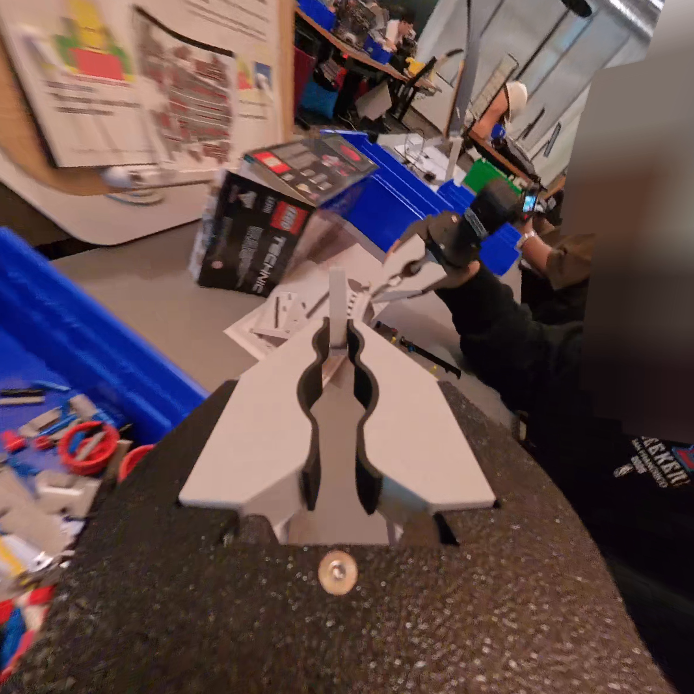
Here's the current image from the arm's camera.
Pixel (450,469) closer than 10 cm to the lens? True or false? True.
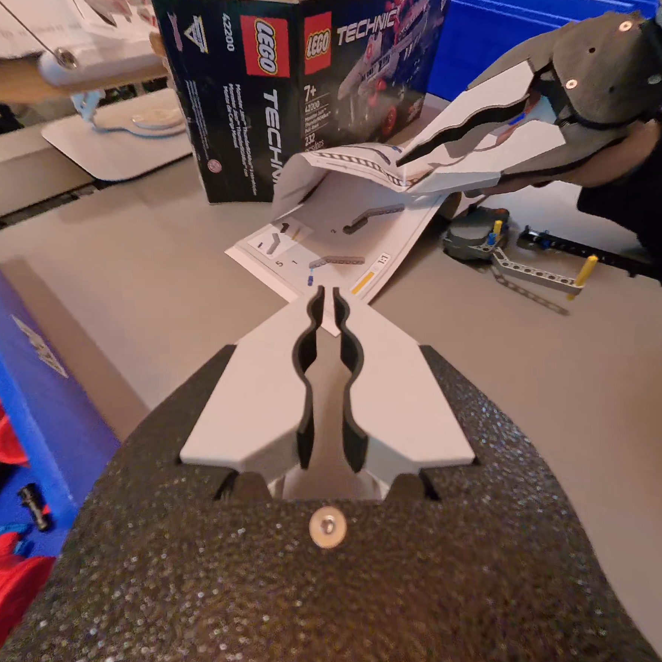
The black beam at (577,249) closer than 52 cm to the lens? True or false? True.
